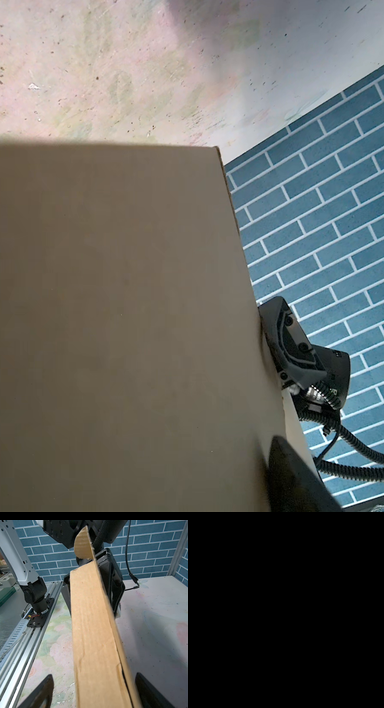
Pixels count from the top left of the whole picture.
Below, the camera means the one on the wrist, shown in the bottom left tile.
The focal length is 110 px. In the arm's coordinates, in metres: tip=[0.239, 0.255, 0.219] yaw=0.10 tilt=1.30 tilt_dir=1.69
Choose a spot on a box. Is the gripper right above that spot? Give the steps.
Box: at (94, 625)
Going straight down, the gripper lands at: (91, 679)
Gap right in the picture ≈ 0.005 m
Gap up in the picture ≈ 0.026 m
Picture right, in the arm's axes = (cos(yaw), sin(yaw)) = (cos(0.10), sin(0.10)) = (0.995, 0.100)
Picture up, in the arm's axes = (-sin(yaw), cos(yaw)) = (-0.100, 0.995)
Move = gap right · picture right + gap up · picture up = 0.005 · (0.995, 0.100) + 0.026 · (-0.100, 0.995) = (0.002, 0.026) m
Target = tip + move = (0.239, 0.255) + (0.002, 0.026) = (0.241, 0.281) m
Length of the move = √(0.002² + 0.026²) = 0.026 m
Lined up (within 0.02 m)? 0.026 ≥ 0.02, so no
